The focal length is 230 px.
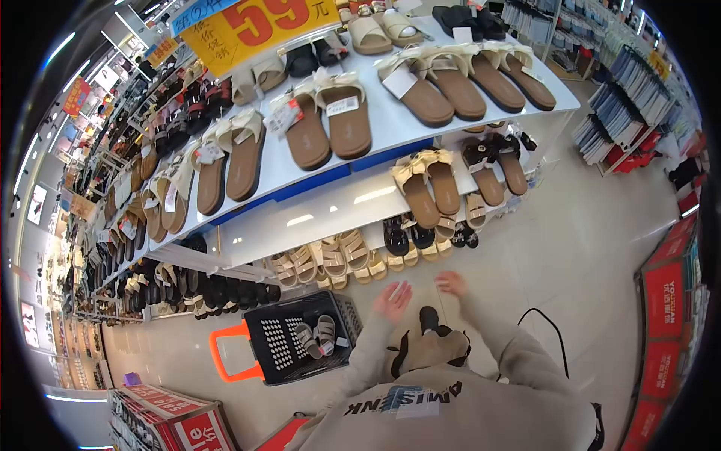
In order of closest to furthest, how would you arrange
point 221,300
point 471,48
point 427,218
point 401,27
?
1. point 471,48
2. point 401,27
3. point 427,218
4. point 221,300

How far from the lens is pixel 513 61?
0.359 m

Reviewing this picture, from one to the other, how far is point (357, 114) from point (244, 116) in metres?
0.232

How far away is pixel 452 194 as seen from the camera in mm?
637

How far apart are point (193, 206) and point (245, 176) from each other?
197 millimetres

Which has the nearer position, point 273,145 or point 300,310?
point 273,145

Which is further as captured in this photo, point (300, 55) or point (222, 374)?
point (222, 374)

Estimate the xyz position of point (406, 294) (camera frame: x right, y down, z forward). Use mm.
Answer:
(106, 165, 570)

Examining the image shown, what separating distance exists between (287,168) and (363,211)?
0.407 metres

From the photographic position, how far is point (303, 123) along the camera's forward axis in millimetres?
394

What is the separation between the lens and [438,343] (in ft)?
1.725

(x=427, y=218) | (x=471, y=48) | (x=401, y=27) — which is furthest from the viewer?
(x=427, y=218)

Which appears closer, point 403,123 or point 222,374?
point 403,123

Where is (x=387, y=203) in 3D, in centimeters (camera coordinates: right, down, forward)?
(7.1, -8.7, 76.2)

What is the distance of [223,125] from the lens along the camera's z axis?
0.390 metres

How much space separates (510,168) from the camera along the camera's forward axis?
0.613 m

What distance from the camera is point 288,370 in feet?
3.282

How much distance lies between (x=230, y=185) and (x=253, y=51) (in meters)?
0.304

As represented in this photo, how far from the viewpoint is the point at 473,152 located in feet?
2.035

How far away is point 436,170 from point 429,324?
1027 millimetres

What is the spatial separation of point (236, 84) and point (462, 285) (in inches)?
31.98

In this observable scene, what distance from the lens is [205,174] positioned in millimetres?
420

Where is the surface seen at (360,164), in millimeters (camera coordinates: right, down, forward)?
(-15, -207, 716)
